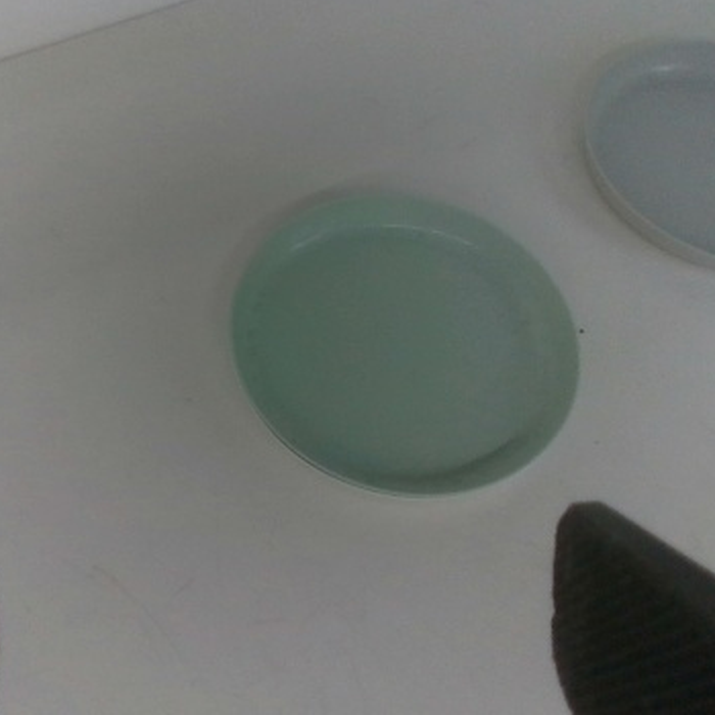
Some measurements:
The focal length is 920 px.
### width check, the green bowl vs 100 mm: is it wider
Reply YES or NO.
YES

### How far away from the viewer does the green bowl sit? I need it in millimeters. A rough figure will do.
522

